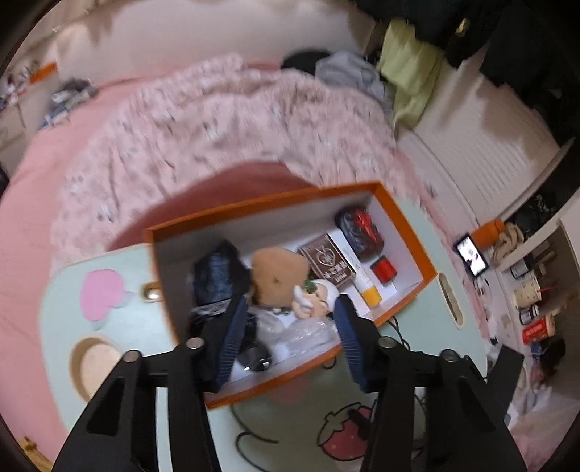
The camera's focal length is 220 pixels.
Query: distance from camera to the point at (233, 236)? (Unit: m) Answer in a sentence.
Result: From the lens, the point at (233, 236) is about 0.191 meters away.
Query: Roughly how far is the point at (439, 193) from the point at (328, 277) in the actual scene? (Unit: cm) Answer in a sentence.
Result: The point at (439, 193) and the point at (328, 277) sit about 81.9 centimeters from each other.
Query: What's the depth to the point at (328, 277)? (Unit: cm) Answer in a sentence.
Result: The z-distance from the camera to the point at (328, 277) is 20.9 centimeters.
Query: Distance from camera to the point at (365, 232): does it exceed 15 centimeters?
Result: Yep.
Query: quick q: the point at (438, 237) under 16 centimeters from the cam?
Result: Nope.
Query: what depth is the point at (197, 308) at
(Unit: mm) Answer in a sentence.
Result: The camera sees the point at (197, 308) at a depth of 152 millimeters.
